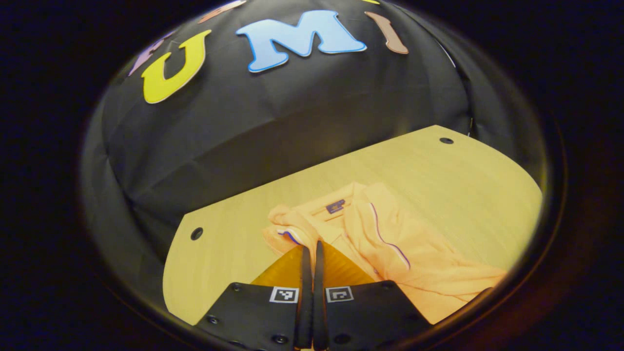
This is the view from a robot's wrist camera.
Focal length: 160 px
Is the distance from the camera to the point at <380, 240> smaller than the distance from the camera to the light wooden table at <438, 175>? Yep.
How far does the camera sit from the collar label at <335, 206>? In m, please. Around 0.303 meters.
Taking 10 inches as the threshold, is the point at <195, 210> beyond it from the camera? Yep.
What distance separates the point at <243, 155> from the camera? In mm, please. Around 464 millimeters.
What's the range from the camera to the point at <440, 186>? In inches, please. Around 9.9 inches.
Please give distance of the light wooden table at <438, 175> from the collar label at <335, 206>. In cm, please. Around 26.4 centimeters.
